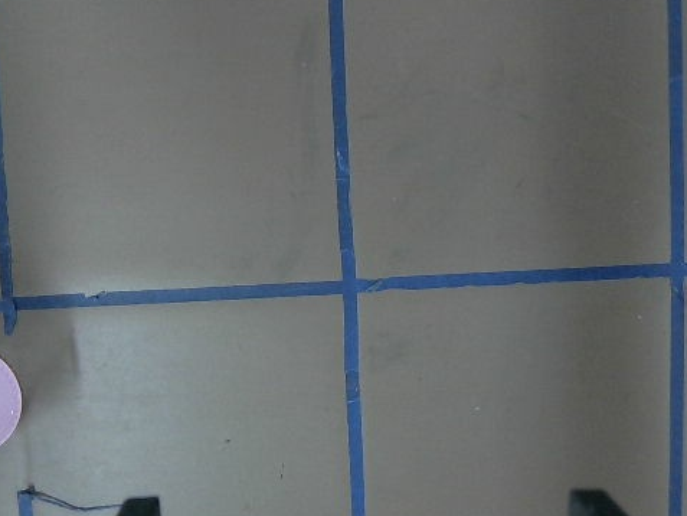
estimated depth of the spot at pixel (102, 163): 46.9 cm.
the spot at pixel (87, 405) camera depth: 48.2 cm.
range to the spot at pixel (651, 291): 49.9 cm.
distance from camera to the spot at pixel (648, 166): 49.2 cm.
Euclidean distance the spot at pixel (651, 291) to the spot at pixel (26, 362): 45.8 cm.
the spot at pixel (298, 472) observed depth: 49.5 cm.
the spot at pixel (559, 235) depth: 49.2 cm.
